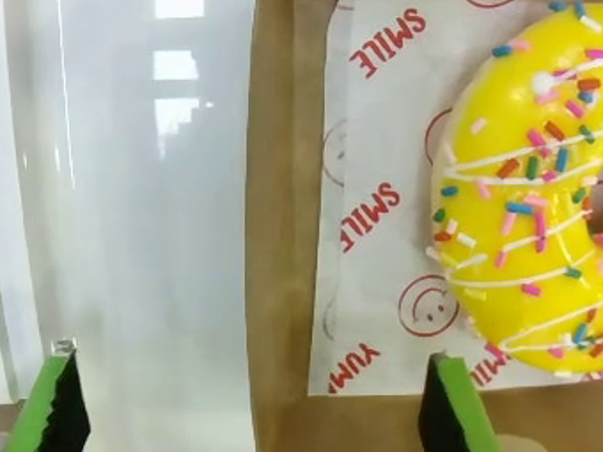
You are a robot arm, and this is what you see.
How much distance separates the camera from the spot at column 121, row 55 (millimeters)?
Approximately 144 mm

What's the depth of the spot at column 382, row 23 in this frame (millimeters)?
Approximately 150 mm

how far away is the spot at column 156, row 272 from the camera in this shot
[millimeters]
Approximately 160 mm

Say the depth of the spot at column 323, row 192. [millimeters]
Approximately 160 mm

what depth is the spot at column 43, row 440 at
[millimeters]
Approximately 116 mm

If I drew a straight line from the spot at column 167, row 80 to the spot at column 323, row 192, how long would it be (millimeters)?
Approximately 47 mm

